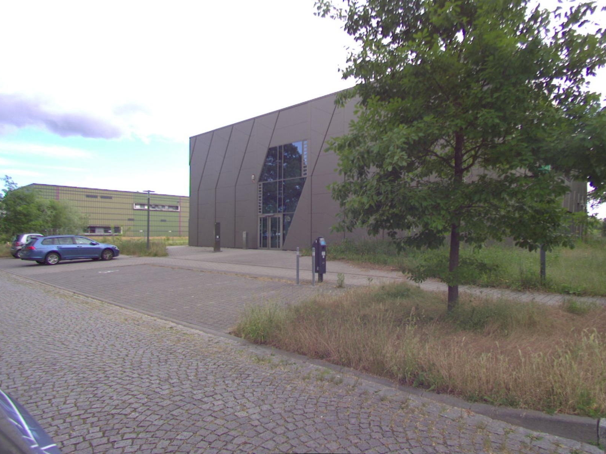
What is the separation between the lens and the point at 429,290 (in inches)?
352

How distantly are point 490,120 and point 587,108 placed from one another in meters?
1.14

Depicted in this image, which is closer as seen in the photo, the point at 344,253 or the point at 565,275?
the point at 565,275

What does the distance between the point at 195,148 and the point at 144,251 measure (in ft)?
40.7

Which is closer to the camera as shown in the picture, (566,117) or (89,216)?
(566,117)

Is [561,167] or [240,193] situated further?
[240,193]

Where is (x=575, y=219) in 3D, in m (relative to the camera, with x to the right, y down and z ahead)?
(4.83, -0.14, 6.52)

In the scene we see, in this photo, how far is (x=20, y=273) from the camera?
16.6m

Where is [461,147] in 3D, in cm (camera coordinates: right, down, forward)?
(269, -131, 631)

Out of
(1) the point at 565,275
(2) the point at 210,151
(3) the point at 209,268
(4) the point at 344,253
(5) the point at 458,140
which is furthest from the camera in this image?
(2) the point at 210,151

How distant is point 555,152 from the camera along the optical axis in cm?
456

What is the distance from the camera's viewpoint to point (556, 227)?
560 centimetres

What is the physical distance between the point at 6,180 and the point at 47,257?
42.5 feet

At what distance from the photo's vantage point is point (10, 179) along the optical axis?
28.0 metres

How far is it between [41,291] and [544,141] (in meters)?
12.3

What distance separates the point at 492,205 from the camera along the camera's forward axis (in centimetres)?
618

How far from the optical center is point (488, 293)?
26.7ft

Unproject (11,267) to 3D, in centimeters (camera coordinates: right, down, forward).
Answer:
(-1484, 200, 1988)

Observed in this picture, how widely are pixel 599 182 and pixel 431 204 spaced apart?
8.30 ft

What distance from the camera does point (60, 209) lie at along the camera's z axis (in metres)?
61.5

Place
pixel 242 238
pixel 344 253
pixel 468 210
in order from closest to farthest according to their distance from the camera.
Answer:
pixel 468 210, pixel 344 253, pixel 242 238

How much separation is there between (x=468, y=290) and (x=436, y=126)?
19.7ft

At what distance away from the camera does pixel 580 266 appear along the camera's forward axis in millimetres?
10813
